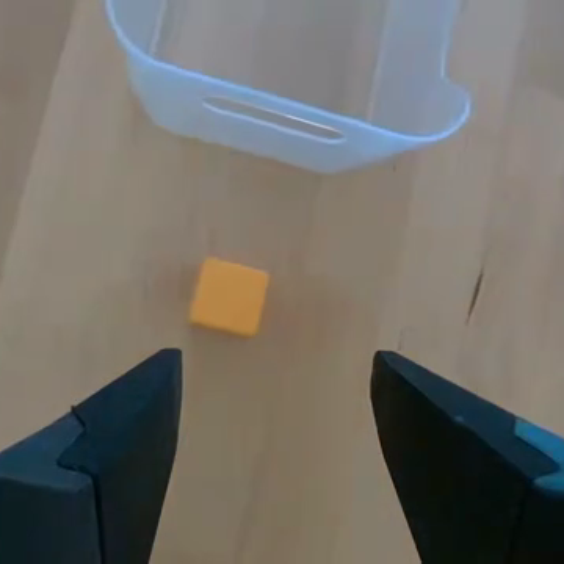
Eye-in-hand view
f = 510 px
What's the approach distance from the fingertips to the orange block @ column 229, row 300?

About 11.1 centimetres along the axis.

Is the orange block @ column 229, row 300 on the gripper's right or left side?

Easy: left.

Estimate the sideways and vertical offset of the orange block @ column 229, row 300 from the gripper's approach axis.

Move the gripper 1.2 centimetres to the left and 2.5 centimetres down.

